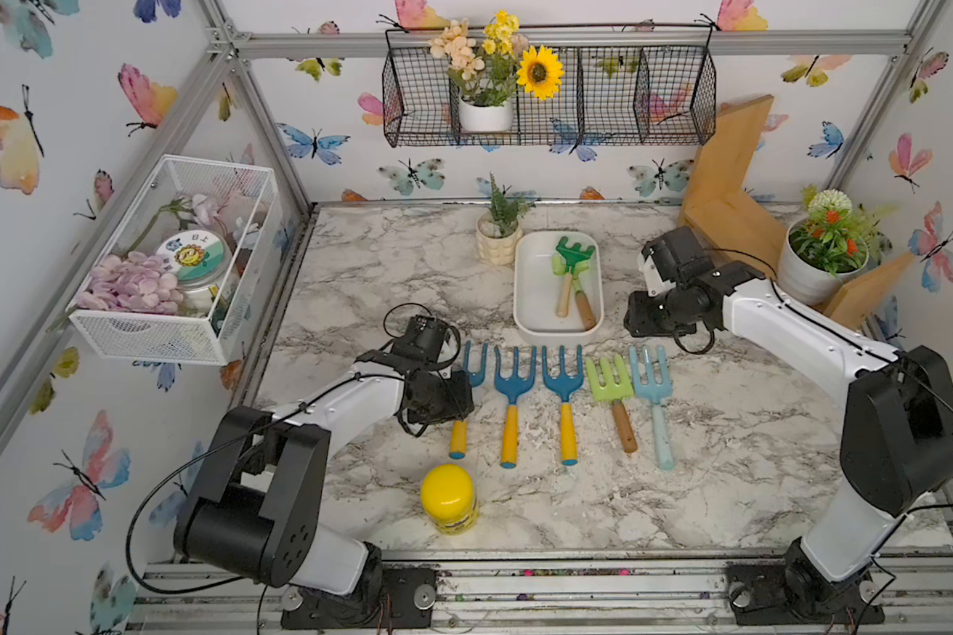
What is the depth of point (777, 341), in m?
0.581
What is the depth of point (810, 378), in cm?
55.4
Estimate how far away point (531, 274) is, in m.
1.104
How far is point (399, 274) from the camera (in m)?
1.112
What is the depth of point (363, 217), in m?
1.224
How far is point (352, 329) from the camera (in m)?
1.036
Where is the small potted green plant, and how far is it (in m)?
(498, 230), 1.122 m
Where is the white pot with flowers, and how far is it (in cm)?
(486, 73), 88.0 cm
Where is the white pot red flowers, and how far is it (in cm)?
(833, 238), 83.7 cm
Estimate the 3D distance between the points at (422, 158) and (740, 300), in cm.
79.3
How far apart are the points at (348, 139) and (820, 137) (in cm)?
97.9
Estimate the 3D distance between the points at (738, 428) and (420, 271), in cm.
66.3
